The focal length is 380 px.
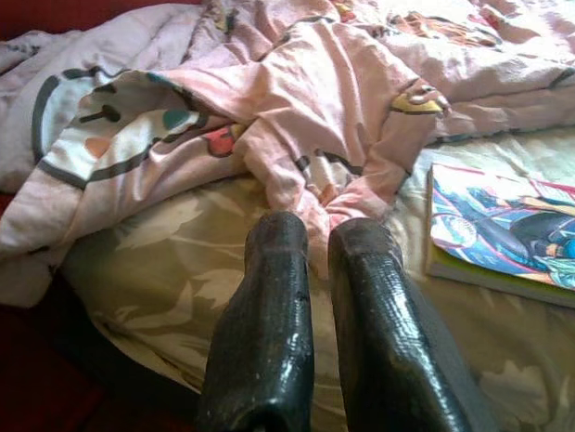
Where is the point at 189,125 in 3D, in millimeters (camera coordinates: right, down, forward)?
(-97, -89, 372)

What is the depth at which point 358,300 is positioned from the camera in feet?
0.21

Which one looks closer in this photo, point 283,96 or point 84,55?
point 283,96

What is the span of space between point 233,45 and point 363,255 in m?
0.59

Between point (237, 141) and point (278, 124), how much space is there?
4.1 centimetres

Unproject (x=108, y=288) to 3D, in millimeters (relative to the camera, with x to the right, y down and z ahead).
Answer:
(-174, 70, 363)

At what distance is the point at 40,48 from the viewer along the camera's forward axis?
0.42 metres

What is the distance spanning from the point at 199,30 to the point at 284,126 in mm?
346

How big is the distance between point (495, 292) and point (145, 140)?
0.33m

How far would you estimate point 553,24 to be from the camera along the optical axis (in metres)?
0.69

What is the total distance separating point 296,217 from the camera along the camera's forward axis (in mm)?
94

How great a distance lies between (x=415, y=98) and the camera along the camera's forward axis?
363mm

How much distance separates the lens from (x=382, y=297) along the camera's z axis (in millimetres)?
63

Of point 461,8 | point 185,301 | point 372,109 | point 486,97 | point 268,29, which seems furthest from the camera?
point 461,8

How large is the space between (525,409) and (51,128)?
1.556 ft

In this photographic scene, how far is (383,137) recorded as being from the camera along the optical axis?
1.221 ft

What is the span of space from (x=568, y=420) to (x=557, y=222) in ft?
0.54

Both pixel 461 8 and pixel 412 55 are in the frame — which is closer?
pixel 412 55

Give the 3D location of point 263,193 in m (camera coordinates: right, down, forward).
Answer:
(-0.024, -0.022, 0.371)

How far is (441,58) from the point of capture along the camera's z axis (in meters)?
0.46

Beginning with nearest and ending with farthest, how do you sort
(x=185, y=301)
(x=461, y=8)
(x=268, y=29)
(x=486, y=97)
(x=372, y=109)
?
(x=185, y=301) → (x=372, y=109) → (x=486, y=97) → (x=268, y=29) → (x=461, y=8)

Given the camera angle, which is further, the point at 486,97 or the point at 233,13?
the point at 233,13

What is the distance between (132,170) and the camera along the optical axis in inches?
13.17
